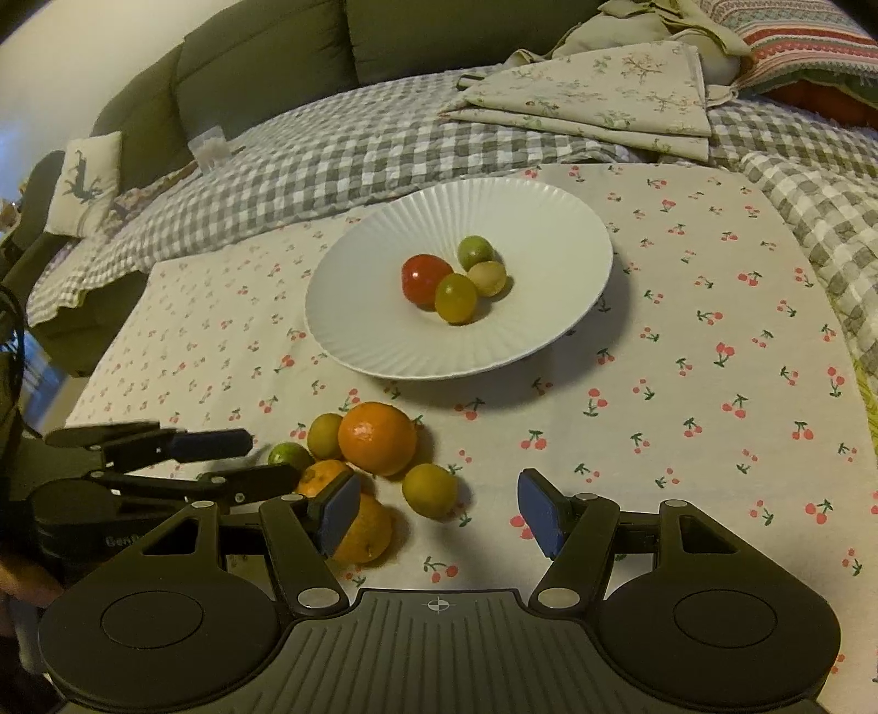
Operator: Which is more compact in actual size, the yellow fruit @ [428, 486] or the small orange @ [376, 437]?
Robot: yellow fruit
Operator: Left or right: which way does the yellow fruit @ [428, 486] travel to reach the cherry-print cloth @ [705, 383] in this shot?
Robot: right
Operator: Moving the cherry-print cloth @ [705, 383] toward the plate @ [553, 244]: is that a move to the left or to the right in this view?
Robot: left
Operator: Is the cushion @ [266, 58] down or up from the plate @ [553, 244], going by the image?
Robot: up
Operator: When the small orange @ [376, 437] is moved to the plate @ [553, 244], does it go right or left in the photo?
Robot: right
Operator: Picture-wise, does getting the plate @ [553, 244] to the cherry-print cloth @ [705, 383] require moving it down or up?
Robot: down
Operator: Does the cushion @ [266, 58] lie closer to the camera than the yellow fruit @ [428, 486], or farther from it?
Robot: farther
